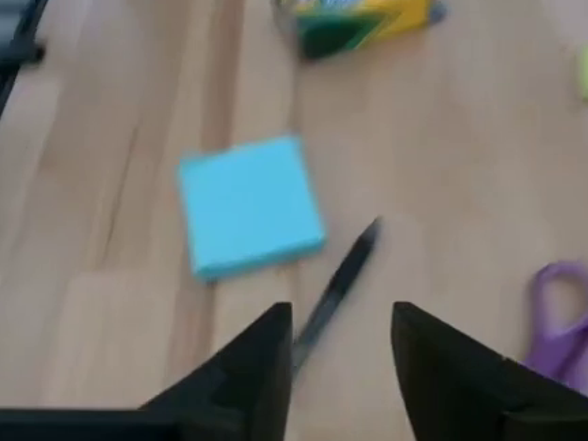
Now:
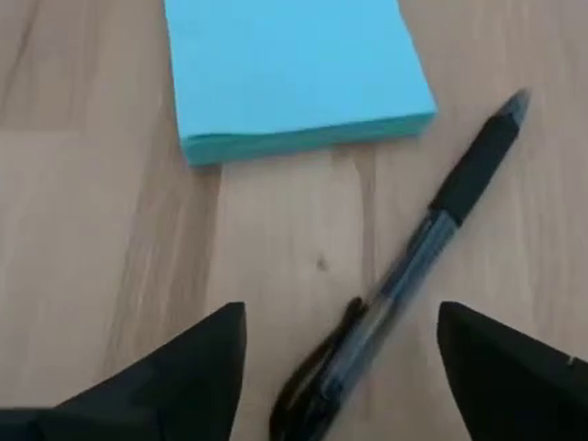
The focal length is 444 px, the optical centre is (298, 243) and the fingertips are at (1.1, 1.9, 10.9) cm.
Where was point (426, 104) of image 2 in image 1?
[320, 233]
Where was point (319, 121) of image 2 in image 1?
[266, 249]
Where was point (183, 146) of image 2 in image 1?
[197, 272]
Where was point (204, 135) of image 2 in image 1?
[208, 265]
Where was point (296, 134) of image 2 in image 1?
[253, 259]
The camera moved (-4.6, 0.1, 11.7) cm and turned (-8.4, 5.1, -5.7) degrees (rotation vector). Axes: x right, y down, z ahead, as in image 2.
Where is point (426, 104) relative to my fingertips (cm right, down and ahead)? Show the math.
Same point in image 1: (320, 233)
Lens distortion: small
Corrected for the turn = (320, 233) rotated by (8.4, -5.1, 5.7) degrees = (285, 168)
Shift in x = 285 - 426 = -141 px
Pixels from centre = 285 - 298 = -13 px
Depth = (focal length · move right - pixels from centre · move ahead) / shift = (444 · (-4.6) - (-13) · 11.7) / (-141) = (-2042.4 - (-152.1)) / (-141) = -1890.3 / (-141) = 13.4 cm
Right of the camera = (x - centre x) · depth / focal length = (426 - 298) · 13.4 / 444 = 3.9 cm
Down from the camera = (y - centre y) · depth / focal length = (104 - 243) · 13.4 / 444 = -4.2 cm
Offset = (right, down, depth) - fingertips = (3.9, -4.2, 13.4) - (1.1, 1.9, 10.9) = (2.8, -6.1, 2.5) cm
Between the fingers? no
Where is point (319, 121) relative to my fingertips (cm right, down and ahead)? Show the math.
Same point in image 1: (266, 249)
Lens distortion: small
Corrected for the turn = (266, 249) rotated by (8.4, -5.1, 5.7) degrees = (228, 178)
Shift in x = 228 - 319 = -91 px
Pixels from centre = 228 - 298 = -70 px
Depth = (focal length · move right - pixels from centre · move ahead) / shift = (444 · (-4.6) - (-70) · 11.7) / (-91) = (-2042.4 - (-819)) / (-91) = -1223.4 / (-91) = 13.4 cm
Right of the camera = (x - centre x) · depth / focal length = (319 - 298) · 13.4 / 444 = 0.6 cm
Down from the camera = (y - centre y) · depth / focal length = (121 - 243) · 13.4 / 444 = -3.7 cm
Offset = (right, down, depth) - fingertips = (0.6, -3.7, 13.4) - (1.1, 1.9, 10.9) = (-0.5, -5.6, 2.5) cm
Between the fingers? no
